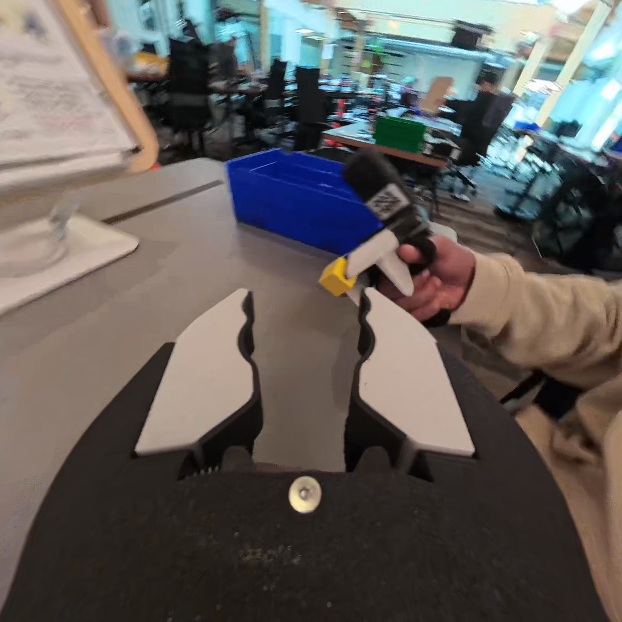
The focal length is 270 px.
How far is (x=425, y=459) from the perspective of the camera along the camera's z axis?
0.059 meters

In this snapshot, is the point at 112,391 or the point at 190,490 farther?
the point at 112,391

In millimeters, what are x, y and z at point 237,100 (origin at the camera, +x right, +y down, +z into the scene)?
(-1097, -3139, 3947)

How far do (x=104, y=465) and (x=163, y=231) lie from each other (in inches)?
18.92

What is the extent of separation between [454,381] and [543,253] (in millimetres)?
3341

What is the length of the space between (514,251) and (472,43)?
1.664 m

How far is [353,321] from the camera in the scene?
0.353 metres

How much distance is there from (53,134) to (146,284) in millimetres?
172

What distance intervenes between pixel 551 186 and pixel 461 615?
5.072 metres

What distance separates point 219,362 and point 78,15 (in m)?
0.478

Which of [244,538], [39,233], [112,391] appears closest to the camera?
[244,538]

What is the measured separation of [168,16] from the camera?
15.351ft

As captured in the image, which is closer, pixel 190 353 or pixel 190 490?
pixel 190 490

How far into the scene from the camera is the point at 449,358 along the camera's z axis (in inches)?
3.32

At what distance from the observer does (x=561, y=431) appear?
1.178 ft

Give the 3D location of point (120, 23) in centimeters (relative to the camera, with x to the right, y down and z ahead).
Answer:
(-318.0, -480.3, 441.1)

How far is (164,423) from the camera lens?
0.065m

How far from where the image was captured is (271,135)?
14.809ft

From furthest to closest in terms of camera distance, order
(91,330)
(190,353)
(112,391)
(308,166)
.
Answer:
(308,166) > (91,330) > (112,391) > (190,353)

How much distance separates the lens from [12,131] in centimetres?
24.4

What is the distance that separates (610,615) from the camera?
0.223 metres

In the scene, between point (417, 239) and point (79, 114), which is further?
point (79, 114)

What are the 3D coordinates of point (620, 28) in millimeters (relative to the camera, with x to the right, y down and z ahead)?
(4868, -4435, 4168)
